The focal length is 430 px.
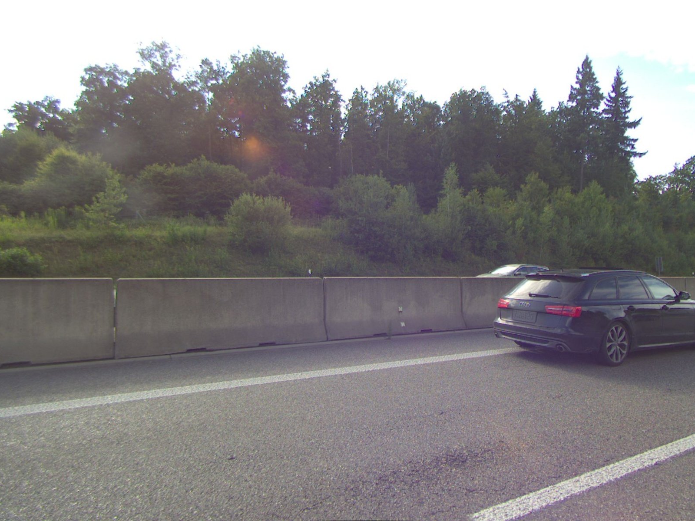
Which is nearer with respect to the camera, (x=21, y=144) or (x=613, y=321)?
(x=613, y=321)

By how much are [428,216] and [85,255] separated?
27.7 m

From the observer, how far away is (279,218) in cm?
3055

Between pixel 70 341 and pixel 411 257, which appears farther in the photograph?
pixel 411 257

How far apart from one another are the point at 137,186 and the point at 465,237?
29.0 meters

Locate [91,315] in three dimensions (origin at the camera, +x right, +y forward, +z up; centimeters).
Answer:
(-384, 663, -80)

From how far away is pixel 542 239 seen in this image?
47020mm

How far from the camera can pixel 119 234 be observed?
90.2 feet

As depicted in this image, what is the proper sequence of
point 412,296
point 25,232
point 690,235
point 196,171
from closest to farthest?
1. point 412,296
2. point 25,232
3. point 196,171
4. point 690,235

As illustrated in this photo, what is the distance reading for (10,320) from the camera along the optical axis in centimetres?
618

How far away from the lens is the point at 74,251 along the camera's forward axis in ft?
83.6

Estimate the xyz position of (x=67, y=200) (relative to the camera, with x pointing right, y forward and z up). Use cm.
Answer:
(-2067, 3280, 427)

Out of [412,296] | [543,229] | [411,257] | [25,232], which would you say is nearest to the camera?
[412,296]

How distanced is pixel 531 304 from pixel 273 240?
2496 centimetres

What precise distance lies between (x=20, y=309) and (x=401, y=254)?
30639mm

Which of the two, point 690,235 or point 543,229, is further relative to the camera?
point 690,235

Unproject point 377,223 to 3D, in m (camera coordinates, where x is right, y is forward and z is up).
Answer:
(2.71, 37.88, 3.14)

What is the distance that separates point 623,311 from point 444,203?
120ft

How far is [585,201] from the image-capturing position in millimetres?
54626

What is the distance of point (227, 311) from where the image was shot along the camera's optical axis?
7.52m

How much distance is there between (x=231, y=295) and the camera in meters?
7.56

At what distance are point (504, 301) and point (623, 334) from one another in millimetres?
1840

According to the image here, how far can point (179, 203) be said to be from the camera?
37.3m
